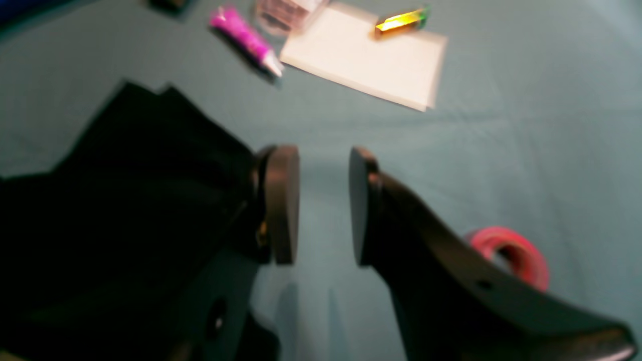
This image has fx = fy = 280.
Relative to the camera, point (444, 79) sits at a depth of 10.1 in.
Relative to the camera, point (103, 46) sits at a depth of 9.0 in.
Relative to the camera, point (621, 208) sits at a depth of 9.4 in.
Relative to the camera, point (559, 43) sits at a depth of 11.2 in.
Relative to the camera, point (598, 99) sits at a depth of 10.6 in.
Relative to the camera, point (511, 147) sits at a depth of 9.6 in.
